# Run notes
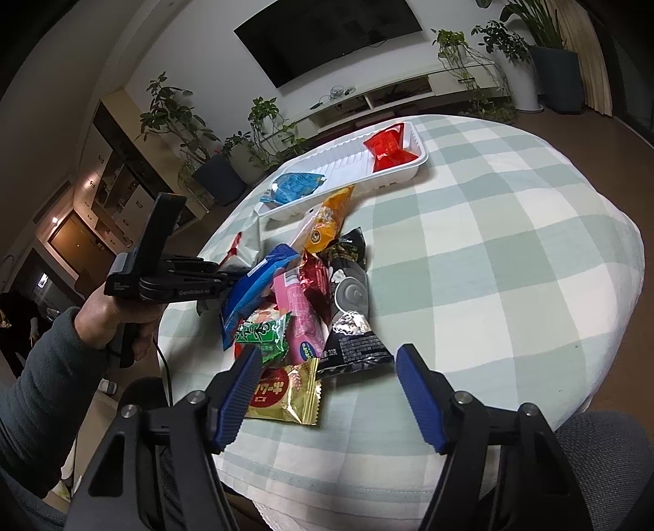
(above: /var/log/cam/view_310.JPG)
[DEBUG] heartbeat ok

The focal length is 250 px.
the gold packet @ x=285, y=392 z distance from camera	0.163 meters
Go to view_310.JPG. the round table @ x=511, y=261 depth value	0.159 meters
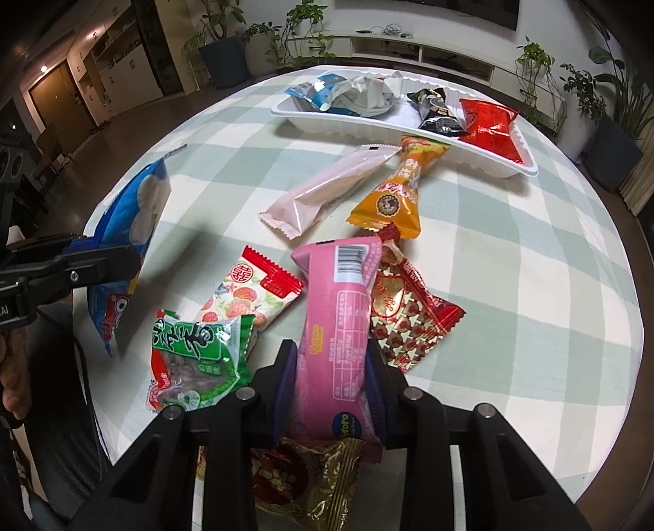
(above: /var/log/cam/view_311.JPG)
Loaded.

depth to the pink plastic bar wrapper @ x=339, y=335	0.095 meters
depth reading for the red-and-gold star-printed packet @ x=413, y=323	0.115 meters
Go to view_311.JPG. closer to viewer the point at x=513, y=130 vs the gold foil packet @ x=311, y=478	the gold foil packet @ x=311, y=478
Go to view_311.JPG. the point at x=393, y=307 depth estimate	0.119 meters
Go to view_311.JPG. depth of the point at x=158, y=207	0.112 meters
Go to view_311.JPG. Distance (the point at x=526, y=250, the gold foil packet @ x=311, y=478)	0.203 meters
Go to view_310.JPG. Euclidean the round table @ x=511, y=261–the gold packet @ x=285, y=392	0.198 meters
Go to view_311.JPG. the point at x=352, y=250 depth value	0.112 meters
